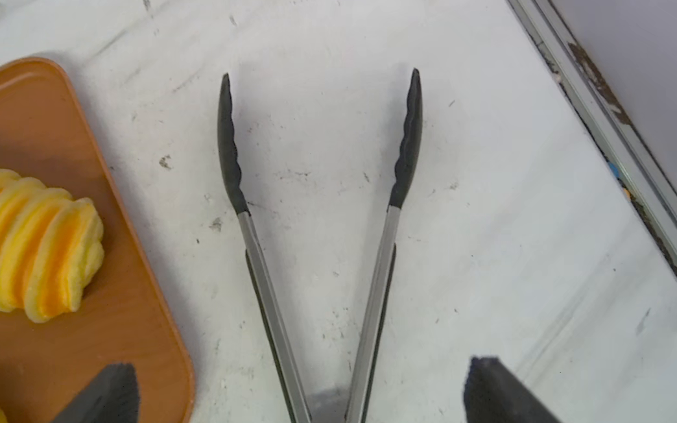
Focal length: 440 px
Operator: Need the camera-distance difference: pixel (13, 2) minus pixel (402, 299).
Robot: It's 4.1 centimeters deeper.
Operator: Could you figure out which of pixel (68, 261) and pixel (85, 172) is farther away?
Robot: Farther: pixel (85, 172)
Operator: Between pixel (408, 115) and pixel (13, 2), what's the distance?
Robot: That's roughly 32.9 centimeters.
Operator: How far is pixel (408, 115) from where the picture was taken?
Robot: It's 28.7 centimeters away.
